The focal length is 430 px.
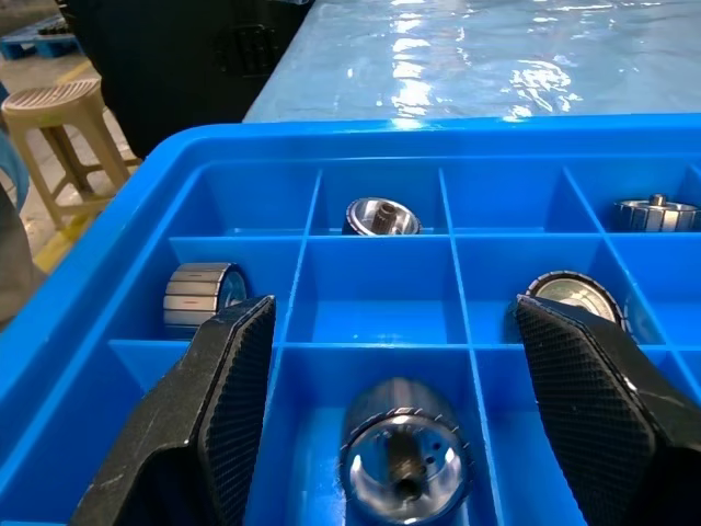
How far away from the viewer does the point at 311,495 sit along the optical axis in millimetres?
128

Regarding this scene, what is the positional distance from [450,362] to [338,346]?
0.109 feet

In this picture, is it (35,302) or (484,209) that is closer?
(35,302)

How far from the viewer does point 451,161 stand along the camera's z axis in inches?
7.16

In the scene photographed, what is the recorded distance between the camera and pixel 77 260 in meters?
0.134

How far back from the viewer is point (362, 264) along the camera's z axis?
0.162 metres

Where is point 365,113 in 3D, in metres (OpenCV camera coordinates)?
(0.016, -0.113, 0.321)

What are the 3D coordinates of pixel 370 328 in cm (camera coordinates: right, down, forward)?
(1.0, 2.4, 16.7)

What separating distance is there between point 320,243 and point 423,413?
72 millimetres

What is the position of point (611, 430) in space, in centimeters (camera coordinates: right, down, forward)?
(4.2, 2.6, 6.7)

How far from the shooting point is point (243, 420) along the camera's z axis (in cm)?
7.5

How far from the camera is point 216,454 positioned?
2.47 inches

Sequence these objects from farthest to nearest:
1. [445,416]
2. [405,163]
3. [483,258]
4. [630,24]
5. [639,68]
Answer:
[630,24]
[639,68]
[405,163]
[483,258]
[445,416]

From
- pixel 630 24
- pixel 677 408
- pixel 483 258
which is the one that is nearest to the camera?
pixel 677 408

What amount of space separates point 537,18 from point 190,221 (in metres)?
0.492

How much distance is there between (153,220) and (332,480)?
111 millimetres

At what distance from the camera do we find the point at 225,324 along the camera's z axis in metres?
0.080

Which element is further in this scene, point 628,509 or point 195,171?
point 195,171

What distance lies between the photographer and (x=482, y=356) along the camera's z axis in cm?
12.6

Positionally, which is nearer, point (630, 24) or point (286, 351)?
point (286, 351)

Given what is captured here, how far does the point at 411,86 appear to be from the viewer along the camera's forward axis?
0.355 m

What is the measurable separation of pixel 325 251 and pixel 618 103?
10.82 inches

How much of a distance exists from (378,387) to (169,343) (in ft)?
0.204
